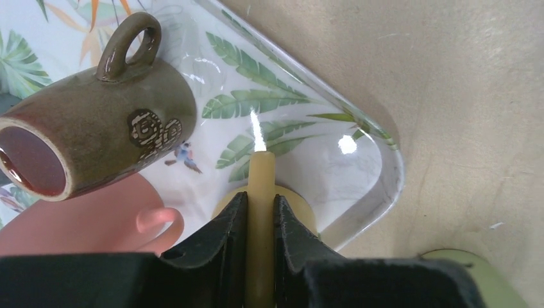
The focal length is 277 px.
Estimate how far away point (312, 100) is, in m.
0.166
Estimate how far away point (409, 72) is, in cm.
15.0
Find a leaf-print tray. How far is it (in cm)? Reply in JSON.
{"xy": [385, 172], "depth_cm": 17.5}
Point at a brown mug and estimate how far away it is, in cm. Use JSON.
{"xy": [96, 138], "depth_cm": 12.2}
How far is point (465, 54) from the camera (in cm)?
14.0
